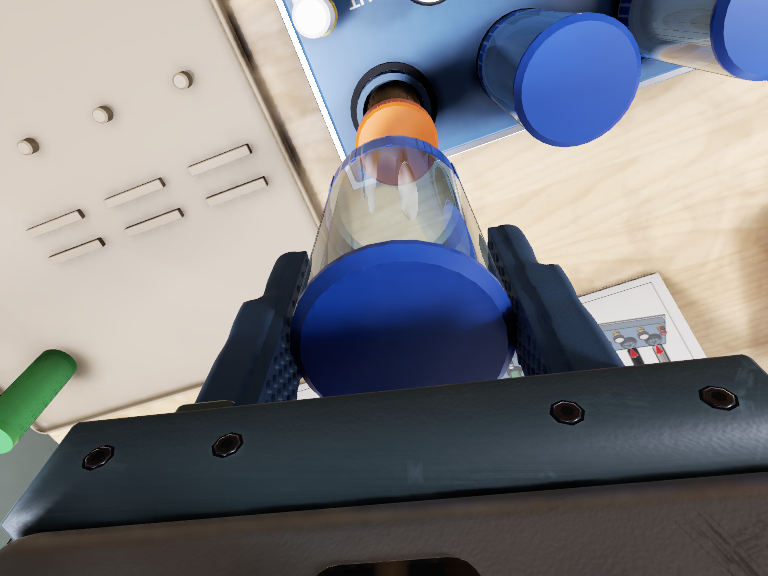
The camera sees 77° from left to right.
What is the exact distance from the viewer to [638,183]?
400 millimetres

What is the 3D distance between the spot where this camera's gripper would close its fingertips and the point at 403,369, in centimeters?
4.8

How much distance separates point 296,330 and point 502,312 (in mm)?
51

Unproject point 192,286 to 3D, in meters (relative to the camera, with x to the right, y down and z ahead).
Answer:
(-0.178, -0.001, 0.447)

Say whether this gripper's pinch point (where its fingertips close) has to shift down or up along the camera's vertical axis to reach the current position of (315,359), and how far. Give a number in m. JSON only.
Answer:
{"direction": "down", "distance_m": 0.026}

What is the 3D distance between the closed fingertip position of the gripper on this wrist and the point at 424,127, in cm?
10.8

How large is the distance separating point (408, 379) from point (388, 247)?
0.125 feet

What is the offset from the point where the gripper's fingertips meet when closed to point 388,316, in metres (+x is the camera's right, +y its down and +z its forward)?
(-0.004, 0.015, -0.046)

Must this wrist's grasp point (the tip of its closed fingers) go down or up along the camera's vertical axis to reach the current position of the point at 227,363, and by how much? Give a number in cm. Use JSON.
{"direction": "down", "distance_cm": 2.5}

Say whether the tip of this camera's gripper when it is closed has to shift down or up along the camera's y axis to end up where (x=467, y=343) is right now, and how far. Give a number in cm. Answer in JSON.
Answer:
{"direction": "down", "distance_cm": 2.2}

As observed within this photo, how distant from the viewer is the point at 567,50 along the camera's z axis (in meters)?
0.22

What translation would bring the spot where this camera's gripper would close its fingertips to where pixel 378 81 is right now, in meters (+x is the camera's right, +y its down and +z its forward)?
(-0.009, -0.126, 0.148)

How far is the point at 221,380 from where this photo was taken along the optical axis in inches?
4.18

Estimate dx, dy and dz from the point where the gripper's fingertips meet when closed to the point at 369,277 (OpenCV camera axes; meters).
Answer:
(-0.009, 0.006, -0.052)

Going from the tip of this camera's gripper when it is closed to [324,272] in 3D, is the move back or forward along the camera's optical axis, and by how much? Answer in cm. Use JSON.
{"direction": "back", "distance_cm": 5.0}

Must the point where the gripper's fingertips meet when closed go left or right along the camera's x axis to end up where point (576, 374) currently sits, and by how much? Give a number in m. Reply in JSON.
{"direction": "right", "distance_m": 0.025}

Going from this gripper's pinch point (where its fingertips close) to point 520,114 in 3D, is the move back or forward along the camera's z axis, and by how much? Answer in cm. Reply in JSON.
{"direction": "forward", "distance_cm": 6.9}

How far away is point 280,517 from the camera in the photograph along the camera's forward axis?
0.06m

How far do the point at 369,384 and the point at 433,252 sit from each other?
41mm

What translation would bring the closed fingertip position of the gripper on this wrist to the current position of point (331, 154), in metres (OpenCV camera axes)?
(-0.048, -0.100, 0.225)
